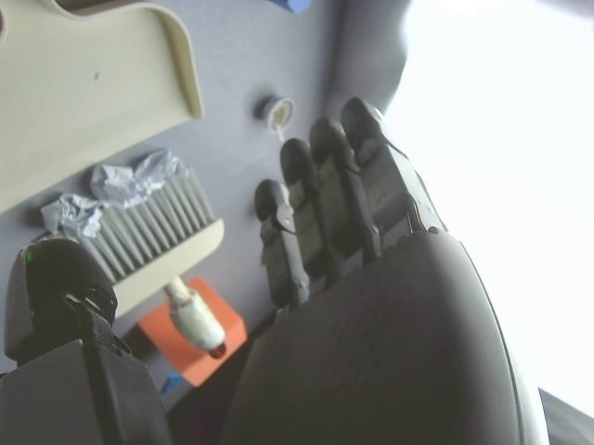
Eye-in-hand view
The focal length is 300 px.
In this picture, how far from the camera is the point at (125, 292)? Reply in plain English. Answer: Seen from the camera, the point at (125, 292) lies at a depth of 28.5 cm.
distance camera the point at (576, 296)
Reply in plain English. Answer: From where the picture was taken, the point at (576, 296) is about 43.1 cm away.
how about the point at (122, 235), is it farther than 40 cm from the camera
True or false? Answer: false
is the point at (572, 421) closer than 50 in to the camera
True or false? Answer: true
